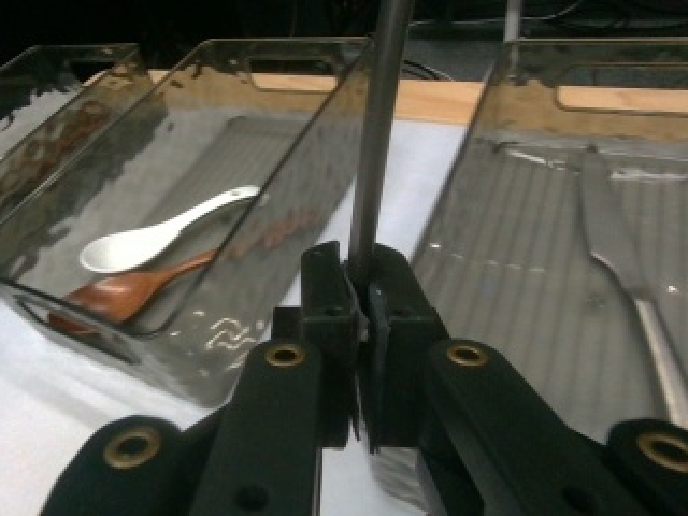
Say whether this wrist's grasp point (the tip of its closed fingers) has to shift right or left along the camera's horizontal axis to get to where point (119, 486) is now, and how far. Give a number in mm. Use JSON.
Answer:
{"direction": "left", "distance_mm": 23}

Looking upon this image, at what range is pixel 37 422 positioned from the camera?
0.826 ft

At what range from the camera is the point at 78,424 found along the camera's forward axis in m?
0.247

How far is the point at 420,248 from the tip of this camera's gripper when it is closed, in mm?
88

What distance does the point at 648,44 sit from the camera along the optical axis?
27.0 cm

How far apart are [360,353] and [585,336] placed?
0.190 meters

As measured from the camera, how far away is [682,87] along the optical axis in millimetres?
281

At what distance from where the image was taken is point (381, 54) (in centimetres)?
7.9

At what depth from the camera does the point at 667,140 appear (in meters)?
0.307

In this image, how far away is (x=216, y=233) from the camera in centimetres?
33.0

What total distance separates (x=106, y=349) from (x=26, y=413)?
7.3cm

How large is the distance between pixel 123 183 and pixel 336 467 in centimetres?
25.1

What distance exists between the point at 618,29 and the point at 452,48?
51.8 cm

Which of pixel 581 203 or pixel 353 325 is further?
pixel 581 203

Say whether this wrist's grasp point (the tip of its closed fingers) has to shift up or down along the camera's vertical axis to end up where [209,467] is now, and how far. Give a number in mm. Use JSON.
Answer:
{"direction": "down", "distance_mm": 16}

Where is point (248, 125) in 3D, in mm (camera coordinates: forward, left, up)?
(421, 88, 121)

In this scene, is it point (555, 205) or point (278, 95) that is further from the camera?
point (278, 95)

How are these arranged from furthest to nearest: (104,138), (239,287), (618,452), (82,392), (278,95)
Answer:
1. (278,95)
2. (104,138)
3. (82,392)
4. (239,287)
5. (618,452)

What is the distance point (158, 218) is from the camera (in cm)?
35.5

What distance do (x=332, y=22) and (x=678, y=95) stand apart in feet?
4.891

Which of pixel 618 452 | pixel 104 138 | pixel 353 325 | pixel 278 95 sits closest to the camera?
pixel 618 452

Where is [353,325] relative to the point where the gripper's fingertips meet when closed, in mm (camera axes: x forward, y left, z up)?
(-32, -3, -5)

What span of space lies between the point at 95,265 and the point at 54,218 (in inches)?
1.57

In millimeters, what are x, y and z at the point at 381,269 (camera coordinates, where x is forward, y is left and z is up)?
(98, -8, -2)

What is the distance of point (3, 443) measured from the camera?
0.804 feet

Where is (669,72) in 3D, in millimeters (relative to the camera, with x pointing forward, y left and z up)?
(277, -181, 104)
